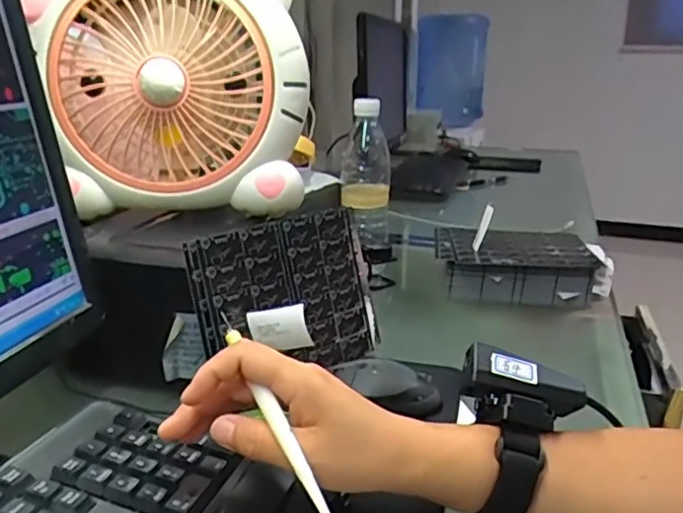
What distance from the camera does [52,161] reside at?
456 mm

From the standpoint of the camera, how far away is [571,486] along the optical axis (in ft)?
1.144

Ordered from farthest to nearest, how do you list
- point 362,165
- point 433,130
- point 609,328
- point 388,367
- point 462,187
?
point 433,130 → point 462,187 → point 362,165 → point 609,328 → point 388,367

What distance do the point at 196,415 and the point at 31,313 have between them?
0.538 ft

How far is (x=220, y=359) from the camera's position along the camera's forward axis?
344 millimetres

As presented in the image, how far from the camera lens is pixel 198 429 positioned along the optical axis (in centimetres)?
36.3

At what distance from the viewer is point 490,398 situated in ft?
1.213

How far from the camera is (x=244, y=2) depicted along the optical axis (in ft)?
1.812

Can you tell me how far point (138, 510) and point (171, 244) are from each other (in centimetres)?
22.5

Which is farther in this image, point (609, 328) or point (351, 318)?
point (609, 328)

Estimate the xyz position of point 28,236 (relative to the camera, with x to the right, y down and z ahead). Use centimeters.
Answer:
(-22.2, -1.4, 43.4)

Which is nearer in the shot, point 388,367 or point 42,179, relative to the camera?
point 42,179

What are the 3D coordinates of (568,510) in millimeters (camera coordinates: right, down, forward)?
(129, 145, 350)

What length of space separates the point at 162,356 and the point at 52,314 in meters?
0.097

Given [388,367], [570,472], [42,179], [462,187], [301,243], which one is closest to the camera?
[570,472]

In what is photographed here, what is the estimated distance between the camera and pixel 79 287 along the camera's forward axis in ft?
1.569

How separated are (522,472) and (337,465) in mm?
106

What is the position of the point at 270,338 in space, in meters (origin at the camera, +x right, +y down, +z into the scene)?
(-0.058, 0.068, 0.504)

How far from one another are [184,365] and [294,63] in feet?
0.962

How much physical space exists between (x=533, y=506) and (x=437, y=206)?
97.5 cm

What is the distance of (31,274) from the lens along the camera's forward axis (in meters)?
0.435

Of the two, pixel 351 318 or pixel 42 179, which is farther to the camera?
pixel 351 318

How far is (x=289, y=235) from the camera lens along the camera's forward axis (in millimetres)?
549
